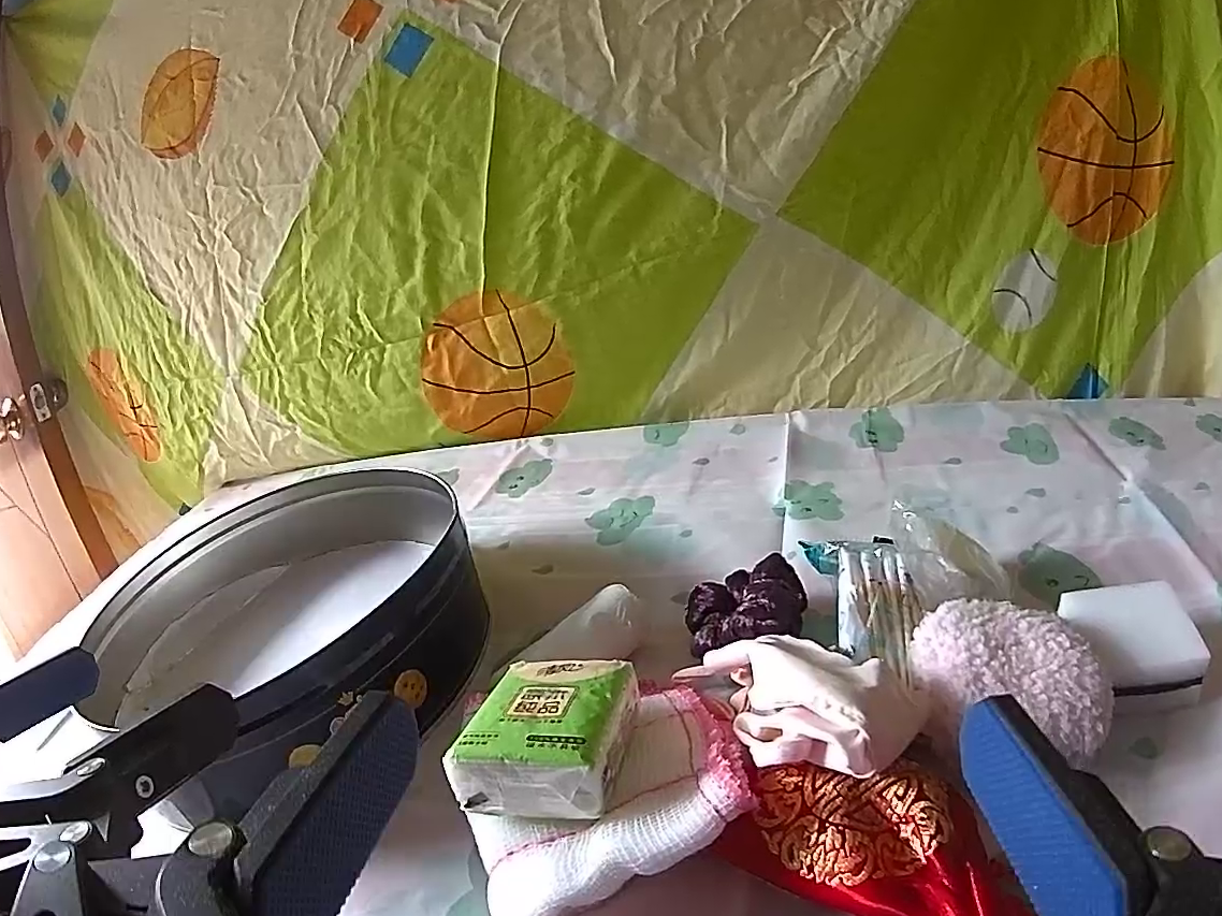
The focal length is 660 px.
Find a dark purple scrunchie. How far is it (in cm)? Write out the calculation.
Location: (743, 602)
Opposite edges: (684, 619), (804, 590)
Size in the image = √((804 − 684)² + (619 − 590)²) = 123 px
Actual size ≈ 5.6 cm
Distance from the camera = focal length × actual size ÷ size in the image = 660 × 5.6 ÷ 123 = 30.0 cm
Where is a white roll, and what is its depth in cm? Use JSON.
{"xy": [599, 619], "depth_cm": 29.3}
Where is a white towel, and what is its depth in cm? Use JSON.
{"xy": [593, 843], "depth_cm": 17.7}
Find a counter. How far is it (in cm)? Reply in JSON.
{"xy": [1217, 522], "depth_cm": 30.7}
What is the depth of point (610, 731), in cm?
20.2
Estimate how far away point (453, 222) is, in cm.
48.0
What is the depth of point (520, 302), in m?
0.513
